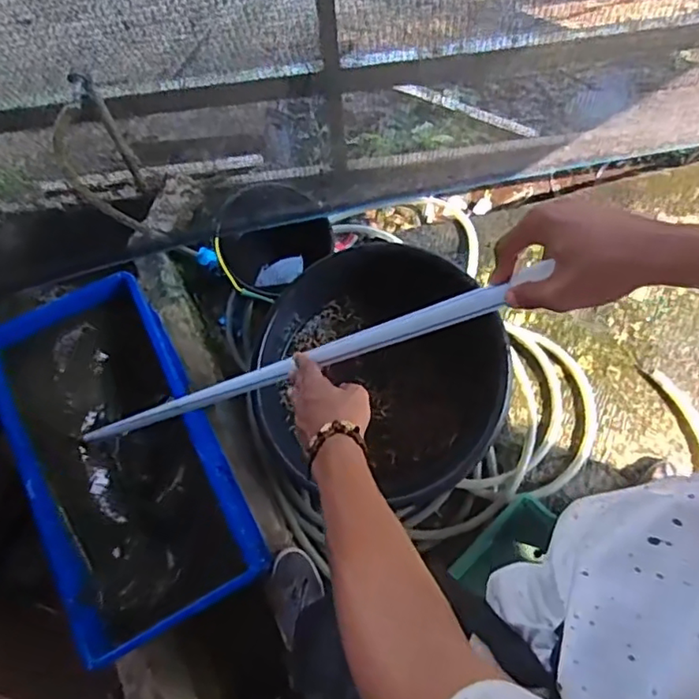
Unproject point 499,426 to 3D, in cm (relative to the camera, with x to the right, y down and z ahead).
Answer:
(32.6, 16.8, 129.4)

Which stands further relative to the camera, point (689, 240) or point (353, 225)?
point (353, 225)

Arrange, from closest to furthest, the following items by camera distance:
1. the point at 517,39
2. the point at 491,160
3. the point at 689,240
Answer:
the point at 689,240, the point at 517,39, the point at 491,160

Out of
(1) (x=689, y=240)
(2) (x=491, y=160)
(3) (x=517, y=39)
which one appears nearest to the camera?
(1) (x=689, y=240)

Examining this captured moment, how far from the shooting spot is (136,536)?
3.888 ft

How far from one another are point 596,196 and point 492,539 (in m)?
0.87

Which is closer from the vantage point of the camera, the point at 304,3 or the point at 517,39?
the point at 304,3

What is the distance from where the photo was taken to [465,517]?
1.30 metres

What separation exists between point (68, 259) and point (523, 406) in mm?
1223

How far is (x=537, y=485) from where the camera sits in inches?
51.59

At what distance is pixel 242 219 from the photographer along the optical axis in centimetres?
128.7

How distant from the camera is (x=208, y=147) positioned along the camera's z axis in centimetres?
165.1

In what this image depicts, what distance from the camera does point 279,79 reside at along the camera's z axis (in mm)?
1241

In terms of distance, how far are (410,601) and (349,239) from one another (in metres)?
1.38

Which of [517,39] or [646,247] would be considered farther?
[517,39]

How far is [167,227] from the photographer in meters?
1.48

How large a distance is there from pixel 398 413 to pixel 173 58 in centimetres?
84.5

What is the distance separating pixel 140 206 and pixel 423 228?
2.510ft

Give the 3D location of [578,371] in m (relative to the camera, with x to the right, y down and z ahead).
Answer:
(0.530, 0.052, 1.371)

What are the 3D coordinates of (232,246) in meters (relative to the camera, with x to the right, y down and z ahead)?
(-0.326, -0.287, 1.651)

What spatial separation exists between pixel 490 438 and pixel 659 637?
0.99 m

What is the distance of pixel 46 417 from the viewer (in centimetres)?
118.0

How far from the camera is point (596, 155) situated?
1263 mm
